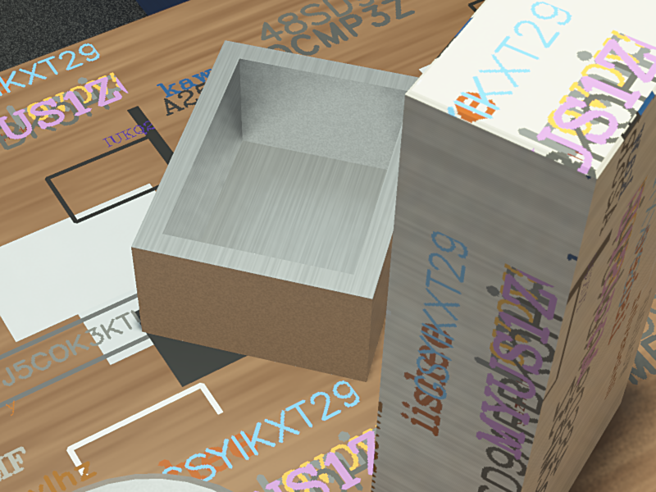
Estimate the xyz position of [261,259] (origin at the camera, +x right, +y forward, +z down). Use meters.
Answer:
(-0.019, 0.407, 0.004)

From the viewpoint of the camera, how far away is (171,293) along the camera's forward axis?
42.1 centimetres

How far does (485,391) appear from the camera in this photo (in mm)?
307

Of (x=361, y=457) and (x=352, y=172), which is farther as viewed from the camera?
(x=352, y=172)

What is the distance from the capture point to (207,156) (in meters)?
0.445

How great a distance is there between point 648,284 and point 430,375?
7.9 cm

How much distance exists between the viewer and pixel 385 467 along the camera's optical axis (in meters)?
0.353

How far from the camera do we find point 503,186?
260 mm

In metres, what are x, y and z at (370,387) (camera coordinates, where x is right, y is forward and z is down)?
(0.013, 0.428, 0.042)

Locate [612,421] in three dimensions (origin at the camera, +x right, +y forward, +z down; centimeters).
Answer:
(8.4, 42.2, 5.2)

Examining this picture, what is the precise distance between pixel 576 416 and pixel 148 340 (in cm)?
14.4

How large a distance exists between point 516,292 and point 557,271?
0.043 ft

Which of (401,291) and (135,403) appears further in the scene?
(135,403)

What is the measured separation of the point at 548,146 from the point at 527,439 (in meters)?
0.085

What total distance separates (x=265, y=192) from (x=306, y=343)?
0.232 feet

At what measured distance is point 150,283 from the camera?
419 mm

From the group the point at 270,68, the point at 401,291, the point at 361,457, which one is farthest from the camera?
the point at 270,68

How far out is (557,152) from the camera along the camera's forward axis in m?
0.248

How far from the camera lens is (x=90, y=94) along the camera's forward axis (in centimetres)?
50.6

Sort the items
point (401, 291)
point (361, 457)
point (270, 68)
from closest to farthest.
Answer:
point (401, 291) < point (361, 457) < point (270, 68)

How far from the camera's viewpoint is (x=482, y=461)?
32.6 centimetres

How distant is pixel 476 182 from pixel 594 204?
0.022m

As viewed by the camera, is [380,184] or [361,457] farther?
[380,184]
